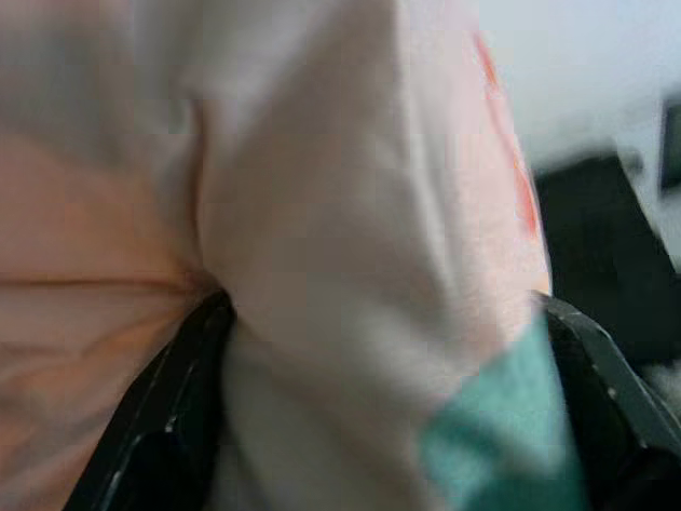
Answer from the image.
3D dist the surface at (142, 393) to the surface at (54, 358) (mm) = 31
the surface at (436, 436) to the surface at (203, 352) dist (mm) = 43
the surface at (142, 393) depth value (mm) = 72
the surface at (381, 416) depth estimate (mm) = 63
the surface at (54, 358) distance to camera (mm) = 89
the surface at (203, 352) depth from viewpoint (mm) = 79
